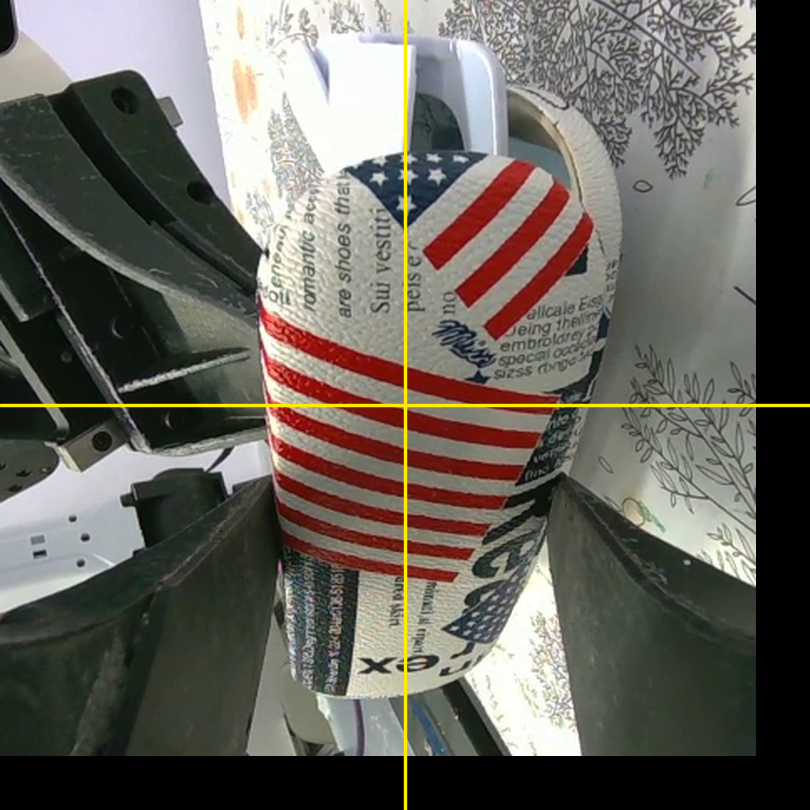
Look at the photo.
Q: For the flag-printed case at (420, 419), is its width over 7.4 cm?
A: no
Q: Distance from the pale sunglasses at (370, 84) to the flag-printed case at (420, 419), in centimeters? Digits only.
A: 6.4
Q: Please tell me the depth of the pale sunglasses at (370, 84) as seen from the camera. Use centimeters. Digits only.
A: 12.2
